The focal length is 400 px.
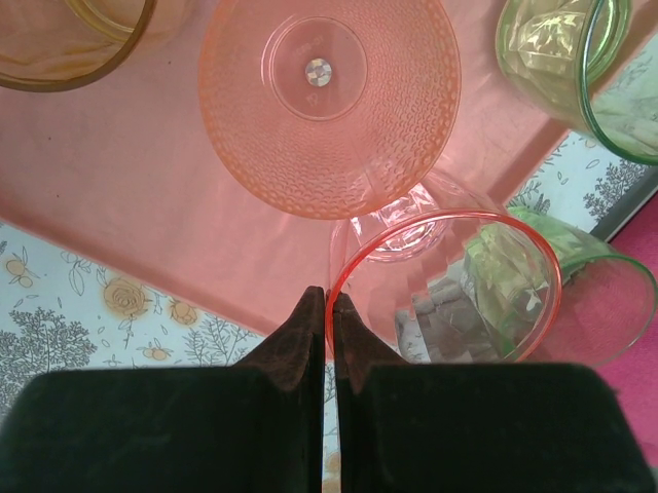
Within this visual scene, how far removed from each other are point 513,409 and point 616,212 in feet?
0.914

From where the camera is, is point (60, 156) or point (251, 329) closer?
point (60, 156)

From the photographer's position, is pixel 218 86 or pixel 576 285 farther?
pixel 576 285

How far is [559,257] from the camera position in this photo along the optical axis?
183 millimetres

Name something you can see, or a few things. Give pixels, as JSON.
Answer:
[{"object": "dimpled pink glass", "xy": [329, 92]}]

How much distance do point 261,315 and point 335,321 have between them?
0.575 feet

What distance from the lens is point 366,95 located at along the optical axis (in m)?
0.204

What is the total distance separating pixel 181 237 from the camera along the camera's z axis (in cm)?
24.5

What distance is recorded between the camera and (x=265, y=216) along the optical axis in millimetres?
240

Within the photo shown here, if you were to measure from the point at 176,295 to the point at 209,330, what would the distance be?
0.132 feet

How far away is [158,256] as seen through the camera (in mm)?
250

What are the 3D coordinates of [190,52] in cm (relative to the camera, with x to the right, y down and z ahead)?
(-6.6, -9.6, 19.6)

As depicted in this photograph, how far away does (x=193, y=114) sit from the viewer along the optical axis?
210 mm

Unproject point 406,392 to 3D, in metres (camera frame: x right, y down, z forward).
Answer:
(0.007, 0.012, 0.032)

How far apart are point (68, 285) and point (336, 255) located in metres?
0.176

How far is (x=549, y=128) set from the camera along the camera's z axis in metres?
0.220

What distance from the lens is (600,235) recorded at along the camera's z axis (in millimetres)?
257
